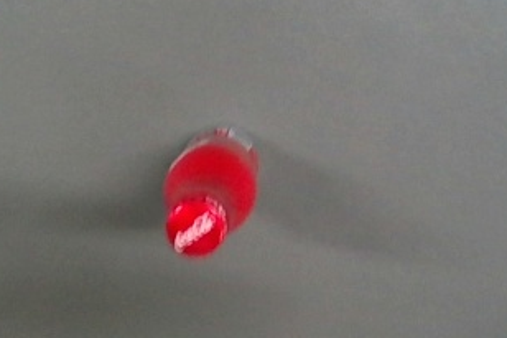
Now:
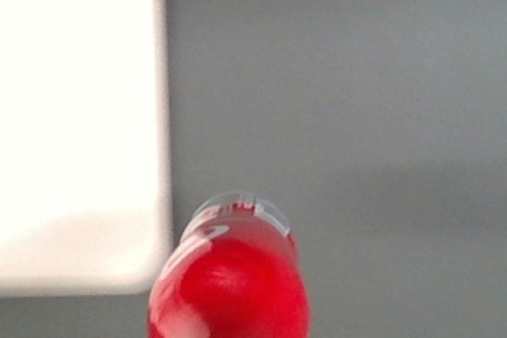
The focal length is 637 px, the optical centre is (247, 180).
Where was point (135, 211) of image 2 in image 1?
out of view
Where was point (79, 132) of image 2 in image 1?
out of view
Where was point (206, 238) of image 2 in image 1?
moved
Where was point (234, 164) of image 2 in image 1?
[1, 27]
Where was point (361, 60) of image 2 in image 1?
out of view
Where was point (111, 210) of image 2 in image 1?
out of view
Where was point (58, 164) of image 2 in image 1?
out of view
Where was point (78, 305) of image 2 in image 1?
out of view
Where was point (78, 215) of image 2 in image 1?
out of view
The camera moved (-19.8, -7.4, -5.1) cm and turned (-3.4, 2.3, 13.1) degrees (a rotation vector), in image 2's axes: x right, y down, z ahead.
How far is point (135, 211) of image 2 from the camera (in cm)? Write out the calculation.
Match in image 1: out of view, so can't triangulate
Estimated depth ≈ 47.0 cm
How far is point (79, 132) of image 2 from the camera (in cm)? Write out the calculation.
Match in image 1: out of view, so can't triangulate
Estimated depth ≈ 45.5 cm
